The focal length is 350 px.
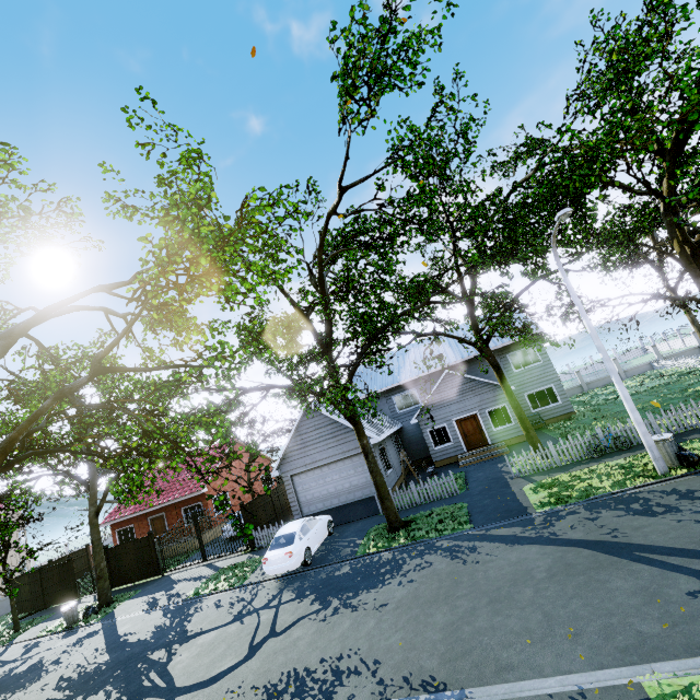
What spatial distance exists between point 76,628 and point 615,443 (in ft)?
86.6

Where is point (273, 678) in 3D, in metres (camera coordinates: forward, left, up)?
(7.97, 1.73, -7.49)

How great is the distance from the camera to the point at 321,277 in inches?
569

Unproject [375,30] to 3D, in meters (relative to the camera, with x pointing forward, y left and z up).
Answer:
(8.18, -0.60, 7.48)

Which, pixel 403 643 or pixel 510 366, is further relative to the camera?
pixel 510 366

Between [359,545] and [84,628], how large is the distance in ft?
46.9

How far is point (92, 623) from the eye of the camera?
16.8m

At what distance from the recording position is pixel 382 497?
577 inches

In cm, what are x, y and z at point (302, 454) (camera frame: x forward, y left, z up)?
(2091, 284, -624)

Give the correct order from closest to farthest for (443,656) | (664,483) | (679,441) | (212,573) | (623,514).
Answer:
(443,656) → (623,514) → (664,483) → (679,441) → (212,573)

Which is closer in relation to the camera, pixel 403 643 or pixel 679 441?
pixel 403 643

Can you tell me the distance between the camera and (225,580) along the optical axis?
16016mm

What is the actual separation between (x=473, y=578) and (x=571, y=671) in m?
3.69

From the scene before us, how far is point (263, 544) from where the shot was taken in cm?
1911

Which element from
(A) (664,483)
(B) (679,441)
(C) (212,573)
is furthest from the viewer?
(C) (212,573)

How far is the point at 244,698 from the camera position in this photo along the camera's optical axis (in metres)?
7.67

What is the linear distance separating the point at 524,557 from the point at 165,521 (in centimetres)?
2776

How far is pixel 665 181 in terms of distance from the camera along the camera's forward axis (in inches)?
478

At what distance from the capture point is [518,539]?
10.4 meters

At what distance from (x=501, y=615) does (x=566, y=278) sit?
35.0 ft

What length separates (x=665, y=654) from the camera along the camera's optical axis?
532cm

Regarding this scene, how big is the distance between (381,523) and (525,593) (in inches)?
356

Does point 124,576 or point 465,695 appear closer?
point 465,695
